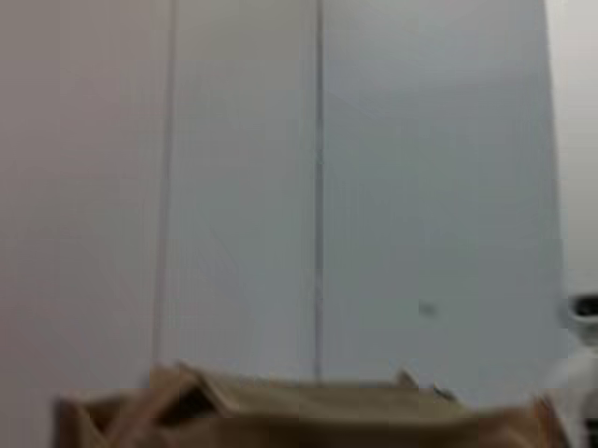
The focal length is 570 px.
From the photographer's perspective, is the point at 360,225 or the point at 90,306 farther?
the point at 360,225

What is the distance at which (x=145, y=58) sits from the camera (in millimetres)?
659

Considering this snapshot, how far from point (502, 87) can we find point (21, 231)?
0.753 metres

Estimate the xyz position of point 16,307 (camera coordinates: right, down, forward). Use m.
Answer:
(-0.243, 0.072, 0.506)

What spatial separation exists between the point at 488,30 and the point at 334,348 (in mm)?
604

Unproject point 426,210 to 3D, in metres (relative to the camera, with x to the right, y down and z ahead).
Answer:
(0.228, -0.027, 0.970)

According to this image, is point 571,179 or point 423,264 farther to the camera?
point 571,179

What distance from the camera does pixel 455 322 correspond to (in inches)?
36.63

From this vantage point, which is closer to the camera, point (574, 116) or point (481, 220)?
point (481, 220)

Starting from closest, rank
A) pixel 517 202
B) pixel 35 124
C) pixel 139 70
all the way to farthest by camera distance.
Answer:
1. pixel 35 124
2. pixel 139 70
3. pixel 517 202

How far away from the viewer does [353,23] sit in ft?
3.482

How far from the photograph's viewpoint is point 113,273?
0.602 meters

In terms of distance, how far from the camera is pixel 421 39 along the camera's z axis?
100.4 centimetres

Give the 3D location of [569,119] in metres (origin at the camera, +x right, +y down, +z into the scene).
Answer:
(0.633, -0.247, 1.316)

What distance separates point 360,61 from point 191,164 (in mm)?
474

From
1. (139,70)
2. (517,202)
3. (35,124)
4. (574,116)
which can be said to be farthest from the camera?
(574,116)

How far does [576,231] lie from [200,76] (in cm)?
101.2

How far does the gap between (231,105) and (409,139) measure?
351mm

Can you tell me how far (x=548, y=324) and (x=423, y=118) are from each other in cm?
39.1

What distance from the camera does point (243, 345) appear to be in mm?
799

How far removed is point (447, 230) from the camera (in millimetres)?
951

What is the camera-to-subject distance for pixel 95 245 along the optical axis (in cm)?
58.4

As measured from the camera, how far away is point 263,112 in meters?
0.874
